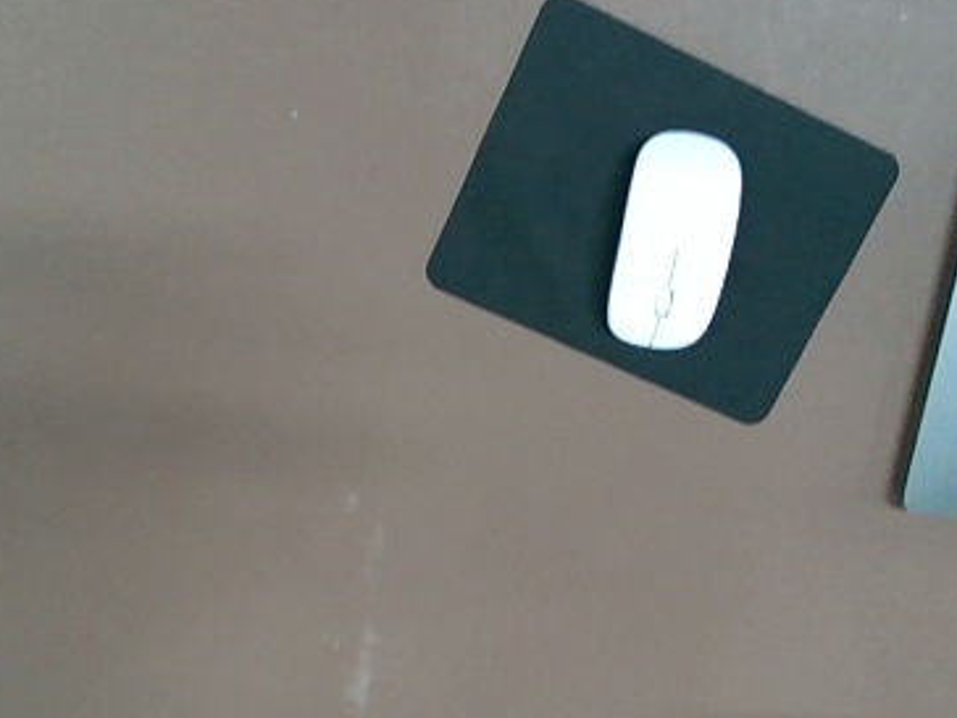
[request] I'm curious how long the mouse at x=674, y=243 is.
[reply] I'd put the mouse at x=674, y=243 at 114 millimetres.
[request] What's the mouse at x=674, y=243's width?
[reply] 58 millimetres wide.
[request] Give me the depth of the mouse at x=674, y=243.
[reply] It's 529 millimetres away.
